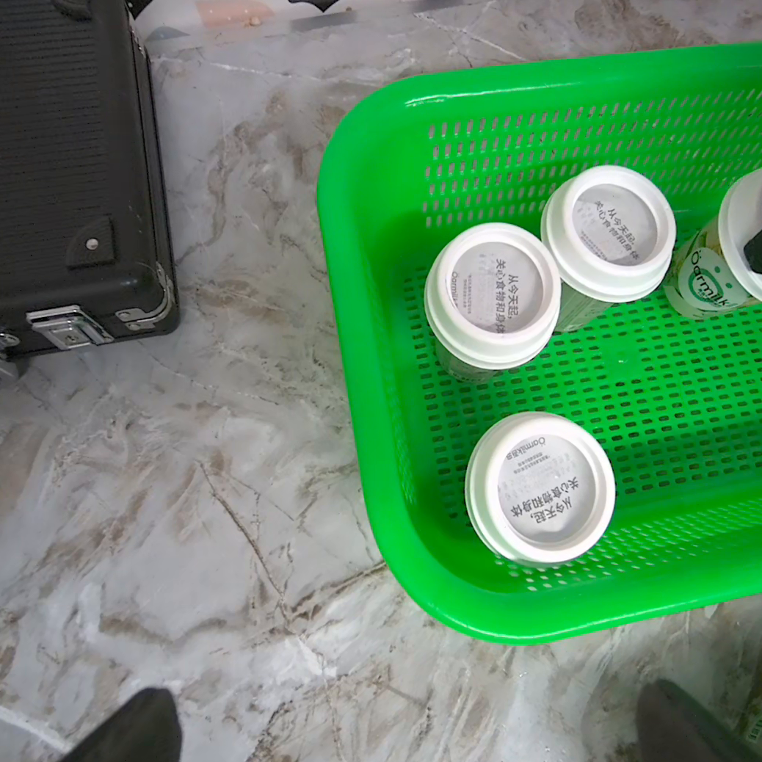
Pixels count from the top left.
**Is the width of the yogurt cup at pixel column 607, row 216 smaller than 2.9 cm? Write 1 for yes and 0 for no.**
0

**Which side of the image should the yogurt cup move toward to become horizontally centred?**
left

